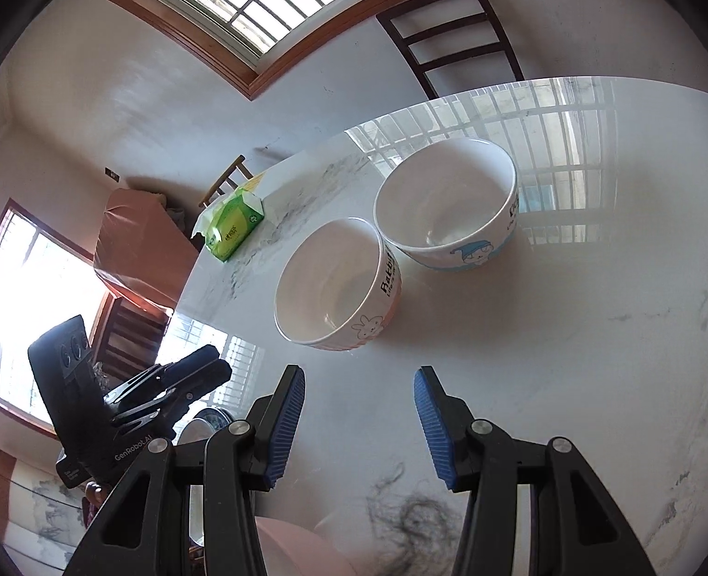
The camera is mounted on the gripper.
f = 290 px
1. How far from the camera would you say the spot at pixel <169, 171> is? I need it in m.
1.649
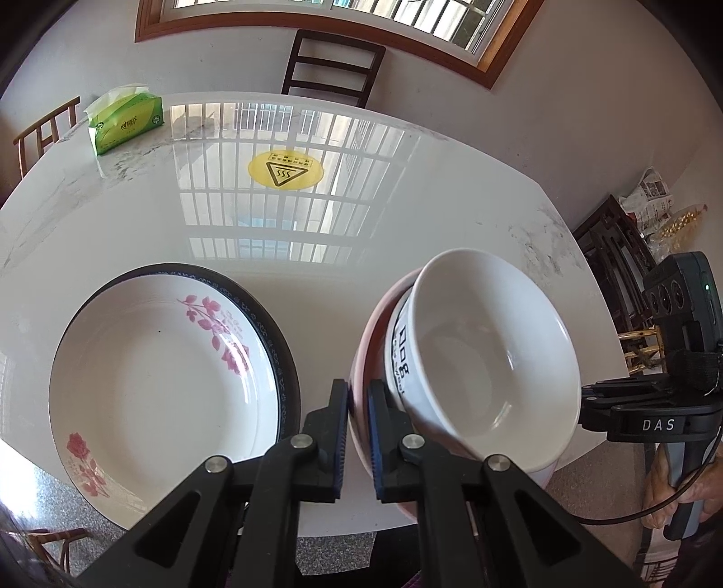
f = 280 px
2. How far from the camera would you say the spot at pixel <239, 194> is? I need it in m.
0.269
